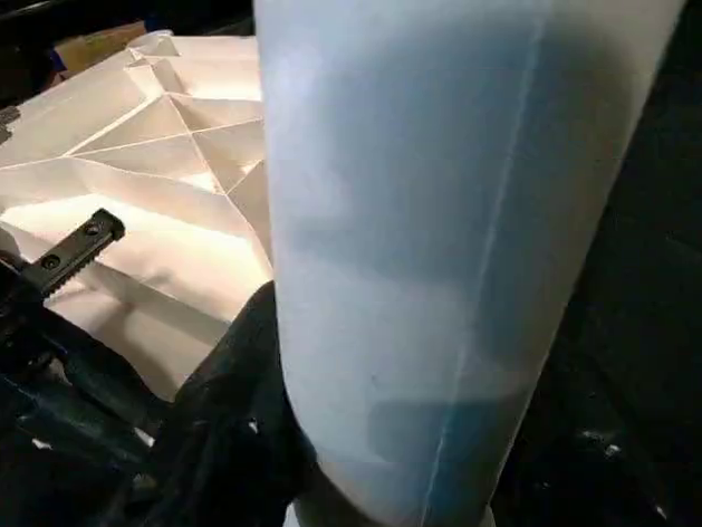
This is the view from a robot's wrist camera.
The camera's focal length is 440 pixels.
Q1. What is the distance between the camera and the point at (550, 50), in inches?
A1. 1.5 inches

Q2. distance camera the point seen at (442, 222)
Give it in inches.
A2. 1.8 inches

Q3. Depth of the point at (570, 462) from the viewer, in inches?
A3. 2.5 inches

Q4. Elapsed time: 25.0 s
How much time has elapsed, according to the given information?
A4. The elapsed time is 25.0 s.

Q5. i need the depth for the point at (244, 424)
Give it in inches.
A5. 2.5 inches

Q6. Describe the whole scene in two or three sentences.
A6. A pale, translucent, rounded object with a faint seam fills the middle of the view, with bluish-grey shadowy shapes showing on it. Behind it to the left is a brightly lit cream-white structure divided by thin ribs. Black gripper parts, including a toothed bar, are at the lower left, and the right side is very dark.

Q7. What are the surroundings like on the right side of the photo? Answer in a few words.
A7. Dark, almost black surroundings

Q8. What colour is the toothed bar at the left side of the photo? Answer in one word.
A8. Black

